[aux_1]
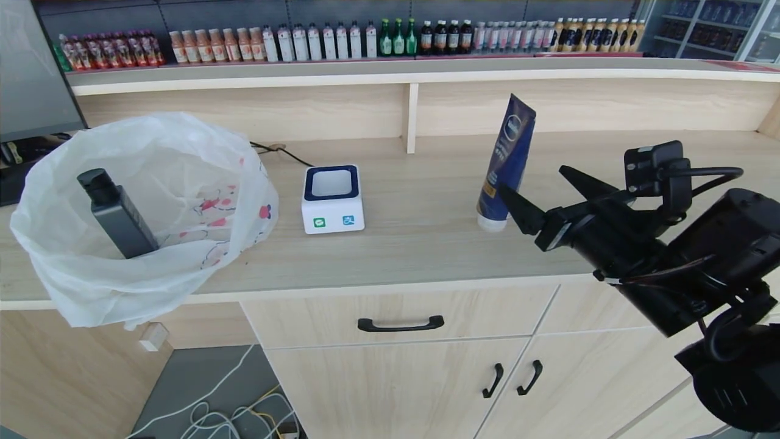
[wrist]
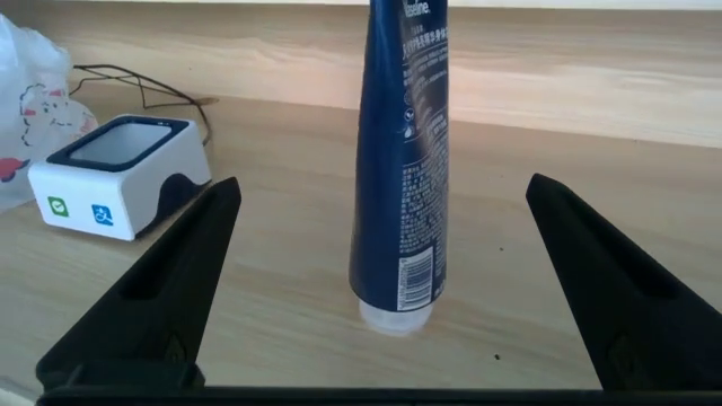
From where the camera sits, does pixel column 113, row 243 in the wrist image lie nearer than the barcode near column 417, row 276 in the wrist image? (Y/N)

N.

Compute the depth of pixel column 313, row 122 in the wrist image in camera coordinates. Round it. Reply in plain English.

Approximately 52 cm.

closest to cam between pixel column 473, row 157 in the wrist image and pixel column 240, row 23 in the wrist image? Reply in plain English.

Pixel column 473, row 157 in the wrist image is nearer.

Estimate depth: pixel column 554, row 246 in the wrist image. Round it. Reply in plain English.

Maybe 10 cm.

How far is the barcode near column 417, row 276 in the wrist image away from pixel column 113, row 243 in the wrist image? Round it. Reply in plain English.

That's roughly 25 cm.

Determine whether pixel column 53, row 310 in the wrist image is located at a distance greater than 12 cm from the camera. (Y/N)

Y.

